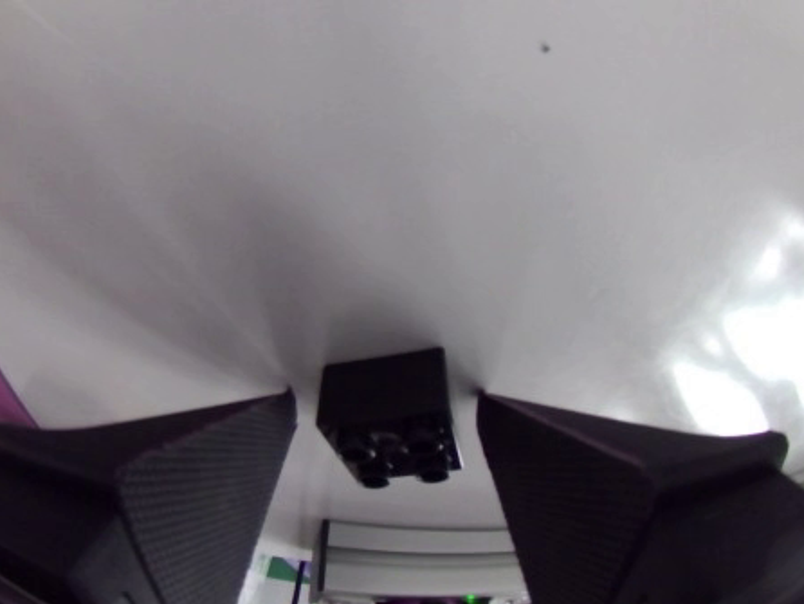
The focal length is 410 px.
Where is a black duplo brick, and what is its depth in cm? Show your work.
Position in the image: (388, 413)
Edge pixels: (324, 432), (450, 413)
Apparent span = sqrt((450 - 324)^2 + (432 - 413)^2) = 127 px
Actual span: about 2.9 cm
Distance from the camera = focal length * actual span / apparent span = 410 * 2.9 / 127 = 9.4 cm
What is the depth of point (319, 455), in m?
0.14
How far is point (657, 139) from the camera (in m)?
0.07
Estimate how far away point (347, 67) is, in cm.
6.1
